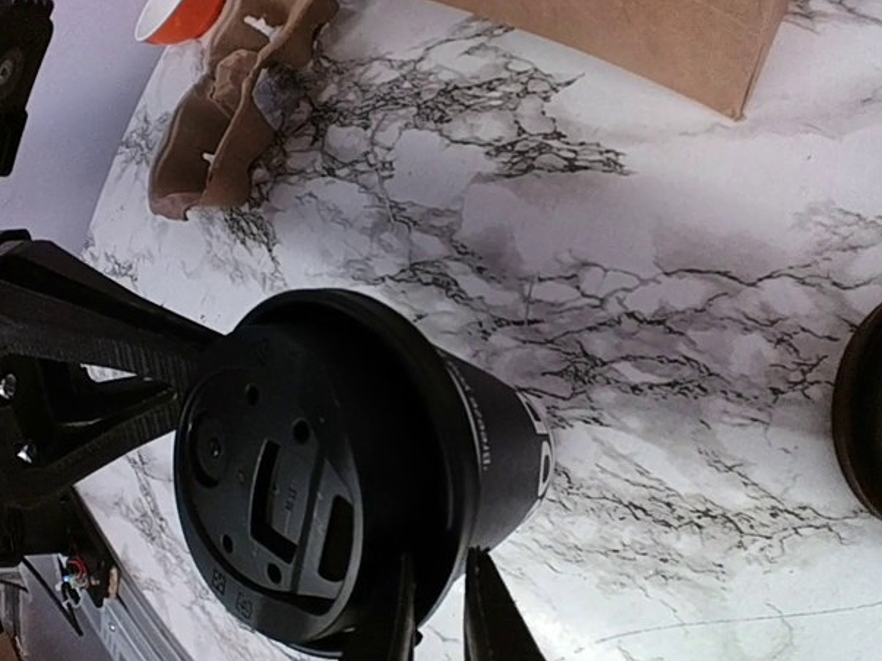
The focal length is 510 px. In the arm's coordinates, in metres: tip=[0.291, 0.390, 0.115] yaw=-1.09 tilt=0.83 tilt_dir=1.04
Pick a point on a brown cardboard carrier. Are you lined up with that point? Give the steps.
Brown cardboard carrier: at (240, 92)
Going straight down, the gripper lands at: (443, 574)
Offset right in the image ≈ -0.185 m
Offset up in the image ≈ 0.244 m
Image right, in the arm's axes = (cos(yaw), sin(yaw)) = (cos(-1.09), sin(-1.09)) = (0.462, -0.887)
Image up, in the arm's axes = (-sin(yaw), cos(yaw)) = (0.887, 0.462)
Move = offset right × image right + offset up × image up = -0.185 × (0.462, -0.887) + 0.244 × (0.887, 0.462) = (0.131, 0.277) m
Target = tip + move = (0.291, 0.390) + (0.131, 0.277) = (0.422, 0.667) m
Length of the move = √(0.131² + 0.277²) = 0.306 m
Lined up (within 0.02 m)? 0.306 ≥ 0.02, so no
